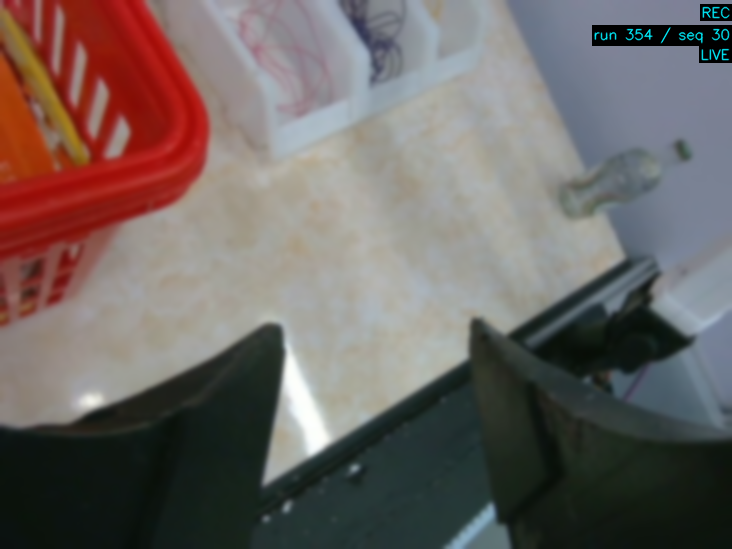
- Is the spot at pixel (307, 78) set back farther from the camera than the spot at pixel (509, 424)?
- yes
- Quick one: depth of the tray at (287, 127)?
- approximately 15.8 inches
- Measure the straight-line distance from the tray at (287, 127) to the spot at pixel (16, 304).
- approximately 9.8 inches
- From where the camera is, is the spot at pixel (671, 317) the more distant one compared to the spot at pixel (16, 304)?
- yes
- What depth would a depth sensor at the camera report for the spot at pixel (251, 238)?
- approximately 15.7 inches
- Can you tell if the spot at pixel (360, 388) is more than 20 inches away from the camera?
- no
